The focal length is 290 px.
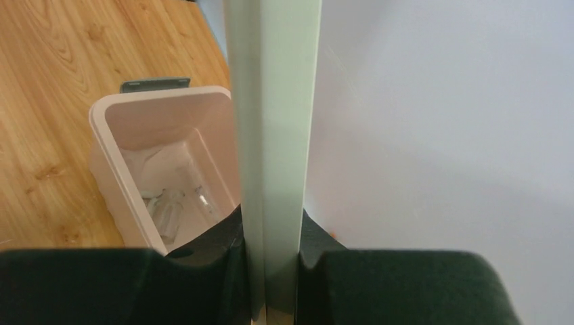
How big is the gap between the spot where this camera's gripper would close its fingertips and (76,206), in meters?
0.367

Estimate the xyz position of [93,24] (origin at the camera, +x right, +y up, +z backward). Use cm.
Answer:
(-33.2, 23.8, -50.1)

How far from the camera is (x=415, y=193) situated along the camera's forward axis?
0.564m

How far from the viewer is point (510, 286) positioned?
0.515m

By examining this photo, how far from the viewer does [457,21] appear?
0.453m

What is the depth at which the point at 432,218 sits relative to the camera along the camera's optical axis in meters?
0.558

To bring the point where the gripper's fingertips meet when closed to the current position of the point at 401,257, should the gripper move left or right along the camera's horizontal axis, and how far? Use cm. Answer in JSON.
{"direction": "right", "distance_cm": 1.9}

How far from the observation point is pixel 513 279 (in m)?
0.510

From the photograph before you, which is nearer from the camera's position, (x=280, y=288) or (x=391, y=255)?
(x=391, y=255)

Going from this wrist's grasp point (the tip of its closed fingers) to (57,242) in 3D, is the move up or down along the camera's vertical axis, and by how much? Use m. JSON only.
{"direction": "down", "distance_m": 0.082}

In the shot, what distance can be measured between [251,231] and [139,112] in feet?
1.161

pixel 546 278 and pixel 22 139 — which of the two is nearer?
pixel 22 139

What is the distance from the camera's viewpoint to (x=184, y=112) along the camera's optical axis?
44.9cm

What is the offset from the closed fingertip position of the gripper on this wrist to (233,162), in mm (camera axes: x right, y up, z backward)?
(-79, 16, -345)

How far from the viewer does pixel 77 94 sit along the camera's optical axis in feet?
1.449

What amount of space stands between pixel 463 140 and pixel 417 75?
13.6cm

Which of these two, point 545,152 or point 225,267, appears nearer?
point 225,267

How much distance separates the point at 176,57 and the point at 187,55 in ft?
0.095

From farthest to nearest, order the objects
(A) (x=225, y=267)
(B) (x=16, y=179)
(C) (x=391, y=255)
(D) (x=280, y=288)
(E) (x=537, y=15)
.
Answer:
(E) (x=537, y=15)
(B) (x=16, y=179)
(D) (x=280, y=288)
(A) (x=225, y=267)
(C) (x=391, y=255)

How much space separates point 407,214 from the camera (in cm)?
58.5

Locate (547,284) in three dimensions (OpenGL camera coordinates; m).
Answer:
(0.439, -0.206, -0.483)

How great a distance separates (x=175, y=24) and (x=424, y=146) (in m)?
0.577

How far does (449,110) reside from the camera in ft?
1.619

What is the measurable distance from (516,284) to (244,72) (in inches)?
25.94

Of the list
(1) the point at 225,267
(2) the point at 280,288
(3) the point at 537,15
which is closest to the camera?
(1) the point at 225,267

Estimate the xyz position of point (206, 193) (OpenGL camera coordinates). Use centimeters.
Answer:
(-14.1, -5.9, -52.9)

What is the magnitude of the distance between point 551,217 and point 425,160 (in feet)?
0.657
